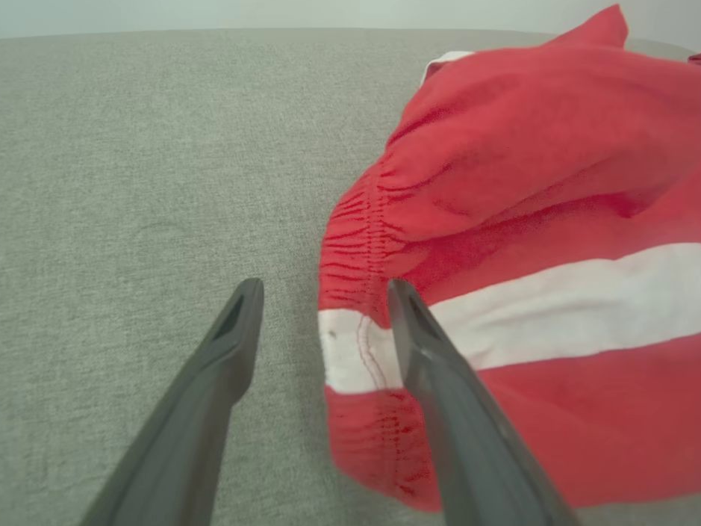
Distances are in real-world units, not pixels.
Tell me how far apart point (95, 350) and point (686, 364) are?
0.221 meters

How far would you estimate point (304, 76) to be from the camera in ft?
0.841

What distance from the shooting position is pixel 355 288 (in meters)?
0.110

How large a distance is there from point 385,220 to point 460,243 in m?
0.033

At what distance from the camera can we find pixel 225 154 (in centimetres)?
19.1

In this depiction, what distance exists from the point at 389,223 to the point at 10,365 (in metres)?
0.143

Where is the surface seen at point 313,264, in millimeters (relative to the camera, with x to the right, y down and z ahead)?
(-17, 0, 160)

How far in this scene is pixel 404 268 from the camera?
11.7 centimetres

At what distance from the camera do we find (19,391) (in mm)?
110

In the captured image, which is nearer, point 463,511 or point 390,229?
point 463,511

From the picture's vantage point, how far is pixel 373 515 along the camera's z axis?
11.6cm

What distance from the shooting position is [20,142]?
0.574 feet

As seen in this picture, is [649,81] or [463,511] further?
[649,81]

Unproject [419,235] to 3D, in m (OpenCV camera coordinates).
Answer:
(0.021, -0.008, 0.114)

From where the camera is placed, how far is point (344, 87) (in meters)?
0.252

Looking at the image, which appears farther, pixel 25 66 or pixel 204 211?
pixel 25 66

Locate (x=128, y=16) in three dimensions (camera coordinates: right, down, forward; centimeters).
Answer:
(-26.9, -30.2, 41.4)

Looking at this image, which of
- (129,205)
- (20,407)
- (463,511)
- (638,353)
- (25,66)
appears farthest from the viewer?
(25,66)

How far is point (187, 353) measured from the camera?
12.9 cm

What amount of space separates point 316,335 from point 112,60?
25.1 centimetres

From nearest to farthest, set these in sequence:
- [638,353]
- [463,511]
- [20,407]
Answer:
[463,511]
[20,407]
[638,353]

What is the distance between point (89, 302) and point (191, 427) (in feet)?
0.326

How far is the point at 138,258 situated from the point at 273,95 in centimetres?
14.4
